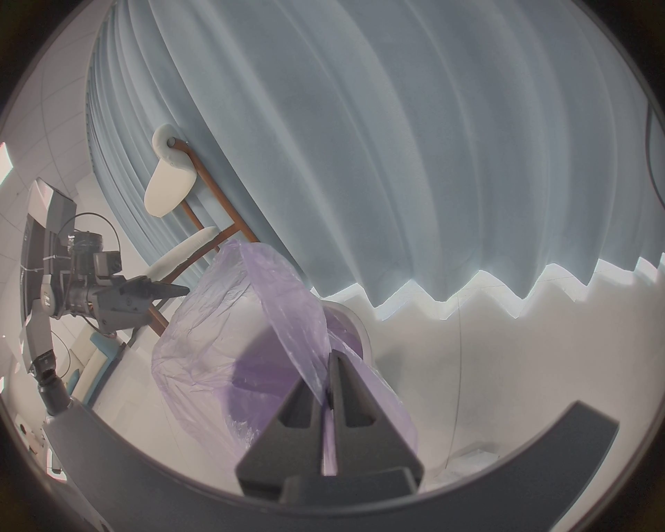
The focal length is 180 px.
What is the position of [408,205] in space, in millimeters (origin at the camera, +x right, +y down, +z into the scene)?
(142, -115, 311)

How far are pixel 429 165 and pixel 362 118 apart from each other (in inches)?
6.01

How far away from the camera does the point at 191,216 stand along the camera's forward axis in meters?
0.629

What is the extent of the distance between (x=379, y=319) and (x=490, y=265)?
0.326 meters

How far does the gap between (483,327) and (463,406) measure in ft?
0.592

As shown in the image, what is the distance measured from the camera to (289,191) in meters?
0.447

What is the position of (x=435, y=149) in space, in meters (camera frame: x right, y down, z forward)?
(0.159, -0.179, 0.221)

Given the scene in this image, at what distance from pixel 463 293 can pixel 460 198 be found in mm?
267

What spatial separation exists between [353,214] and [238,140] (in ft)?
1.126

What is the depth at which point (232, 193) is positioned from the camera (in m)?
0.499

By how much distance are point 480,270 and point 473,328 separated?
151 mm

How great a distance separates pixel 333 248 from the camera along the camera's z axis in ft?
1.808

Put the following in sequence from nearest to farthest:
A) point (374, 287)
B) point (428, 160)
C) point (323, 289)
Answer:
point (428, 160)
point (374, 287)
point (323, 289)

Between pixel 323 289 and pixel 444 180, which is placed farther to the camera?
pixel 323 289

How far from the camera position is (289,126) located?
10.11 inches

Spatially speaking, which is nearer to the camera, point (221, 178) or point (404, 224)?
point (404, 224)

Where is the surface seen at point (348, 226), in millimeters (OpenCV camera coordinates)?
(34, -84, 367)

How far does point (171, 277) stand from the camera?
0.376 meters

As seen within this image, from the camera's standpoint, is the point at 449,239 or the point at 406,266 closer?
the point at 449,239

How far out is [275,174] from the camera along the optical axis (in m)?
0.419

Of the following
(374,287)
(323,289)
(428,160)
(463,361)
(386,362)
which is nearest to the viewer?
(428,160)

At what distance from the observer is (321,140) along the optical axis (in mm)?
286

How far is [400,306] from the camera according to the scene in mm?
492
